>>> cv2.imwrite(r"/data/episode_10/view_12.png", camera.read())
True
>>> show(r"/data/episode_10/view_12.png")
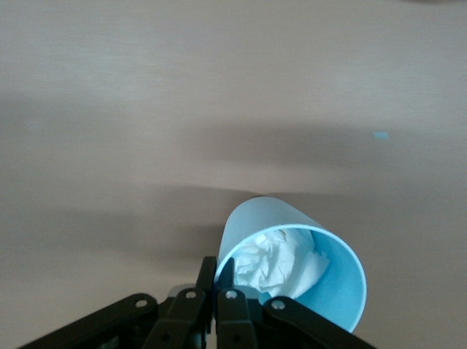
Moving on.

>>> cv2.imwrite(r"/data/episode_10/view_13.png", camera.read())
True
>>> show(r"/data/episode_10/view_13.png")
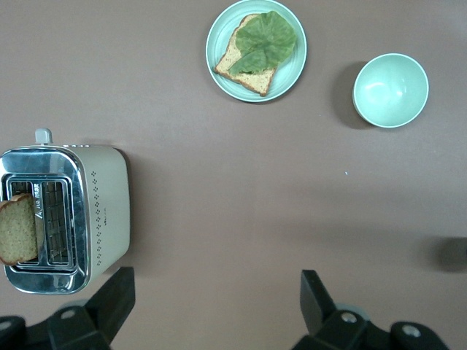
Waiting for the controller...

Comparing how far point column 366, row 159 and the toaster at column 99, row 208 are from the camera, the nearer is the toaster at column 99, row 208.
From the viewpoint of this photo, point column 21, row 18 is 0.597 m away.
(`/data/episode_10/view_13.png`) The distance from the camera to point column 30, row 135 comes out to 0.624 m.
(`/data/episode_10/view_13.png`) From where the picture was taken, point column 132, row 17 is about 0.583 m away.
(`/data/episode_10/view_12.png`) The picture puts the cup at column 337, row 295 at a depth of 0.166 m.
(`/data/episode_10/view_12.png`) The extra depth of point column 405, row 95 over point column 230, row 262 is 0.055 m.
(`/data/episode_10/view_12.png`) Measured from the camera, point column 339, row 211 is 0.226 m away.
